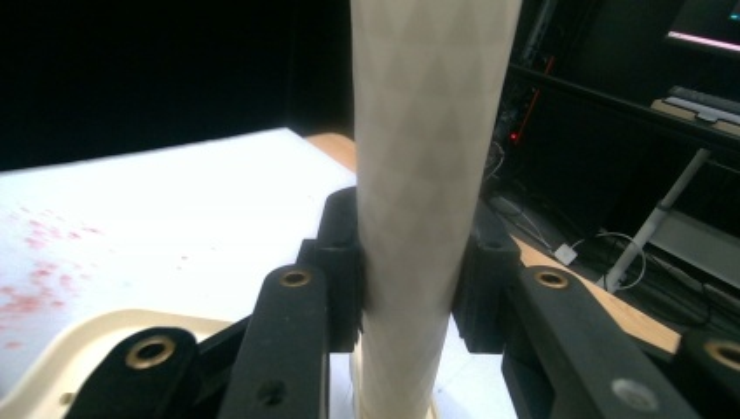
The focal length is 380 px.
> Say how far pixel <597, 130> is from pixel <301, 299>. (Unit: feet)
5.6 ft
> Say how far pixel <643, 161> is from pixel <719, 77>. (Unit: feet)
1.1 ft
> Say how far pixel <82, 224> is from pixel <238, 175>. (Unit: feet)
0.5 ft
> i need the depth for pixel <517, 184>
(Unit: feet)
6.1 ft
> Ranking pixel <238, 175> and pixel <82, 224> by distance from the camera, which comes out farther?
pixel <238, 175>
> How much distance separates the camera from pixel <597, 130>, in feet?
4.8 ft
